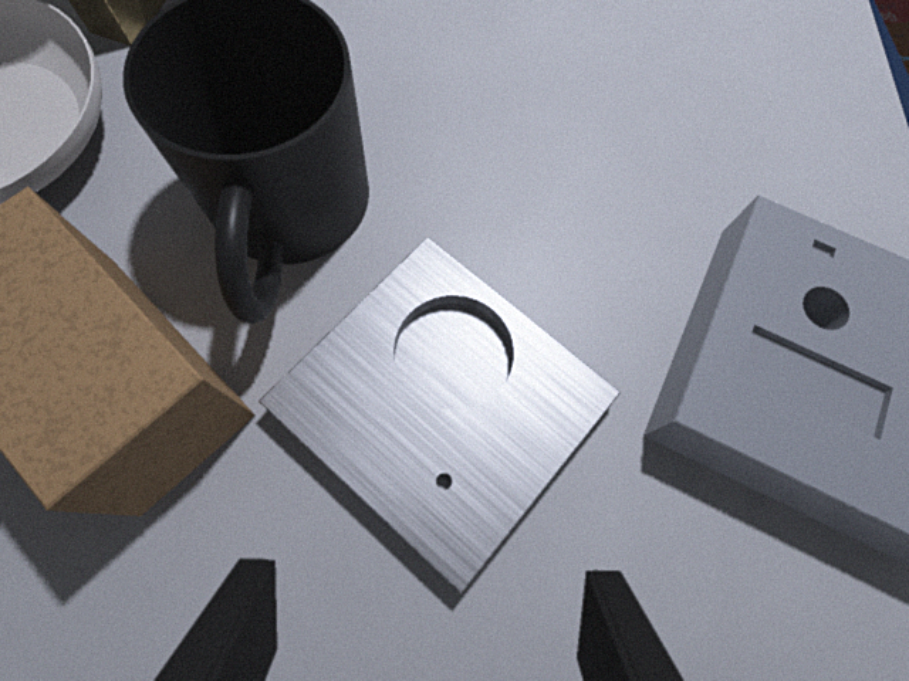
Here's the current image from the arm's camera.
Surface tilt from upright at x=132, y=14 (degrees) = 0
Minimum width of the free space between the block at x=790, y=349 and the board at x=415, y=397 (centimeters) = 1.7
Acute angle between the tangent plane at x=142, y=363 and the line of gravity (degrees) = 90
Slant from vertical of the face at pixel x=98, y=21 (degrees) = 0
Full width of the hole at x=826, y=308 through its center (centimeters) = 1.8
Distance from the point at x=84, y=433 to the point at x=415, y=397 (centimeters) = 10.7
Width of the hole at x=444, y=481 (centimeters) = 0.6
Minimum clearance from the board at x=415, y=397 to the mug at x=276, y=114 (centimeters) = 2.1
